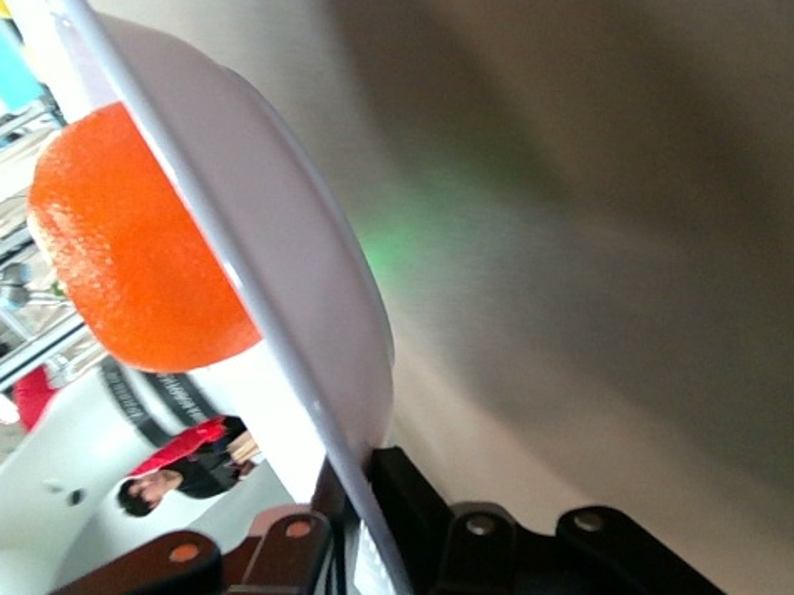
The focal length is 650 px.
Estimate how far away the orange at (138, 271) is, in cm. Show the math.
True size ≈ 6.3 cm
Edge pixels: (58, 135), (195, 367)
Size in the image = √((195 − 58)² + (367 − 135)²) = 269 px
Distance = focal length × true size ÷ size in the image = 650 × 6.3 ÷ 269 = 15.2 cm
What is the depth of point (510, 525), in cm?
11.5
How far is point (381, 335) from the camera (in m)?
0.141
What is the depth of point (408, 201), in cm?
19.9
